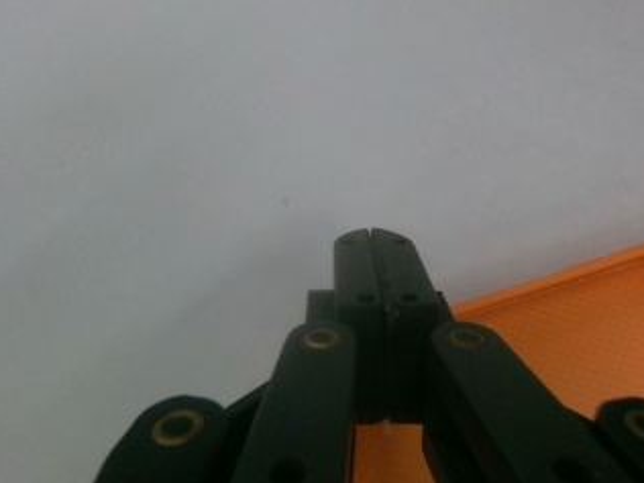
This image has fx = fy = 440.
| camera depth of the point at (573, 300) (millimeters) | 123 |
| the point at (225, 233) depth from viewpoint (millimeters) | 123 |
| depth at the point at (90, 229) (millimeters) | 120 |
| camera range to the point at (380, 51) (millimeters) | 152 |
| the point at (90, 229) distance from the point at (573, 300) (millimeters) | 135 |
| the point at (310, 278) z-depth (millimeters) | 121 |
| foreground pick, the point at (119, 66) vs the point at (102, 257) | point at (102, 257) |
